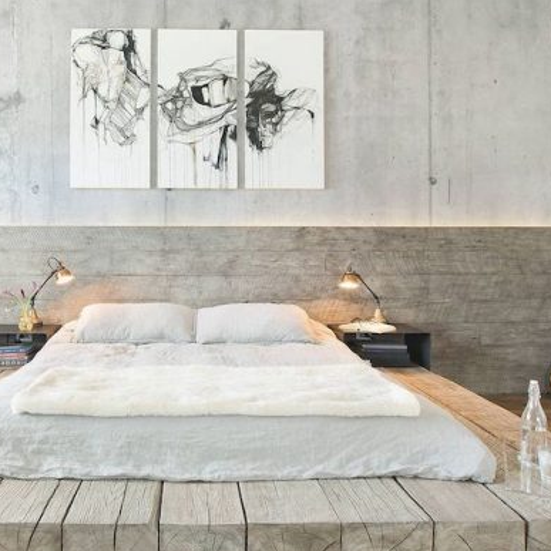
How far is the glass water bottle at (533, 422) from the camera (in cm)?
201.8
